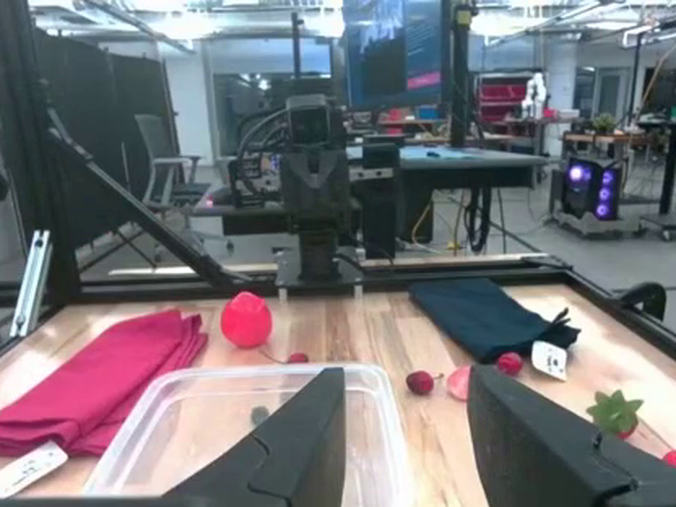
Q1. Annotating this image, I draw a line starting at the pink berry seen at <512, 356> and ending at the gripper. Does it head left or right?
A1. left

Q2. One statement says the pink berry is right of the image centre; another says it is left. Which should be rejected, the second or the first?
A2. the second

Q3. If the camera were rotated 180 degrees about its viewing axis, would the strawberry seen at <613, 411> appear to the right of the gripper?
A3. no

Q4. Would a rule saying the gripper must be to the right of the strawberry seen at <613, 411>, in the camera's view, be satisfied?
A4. no

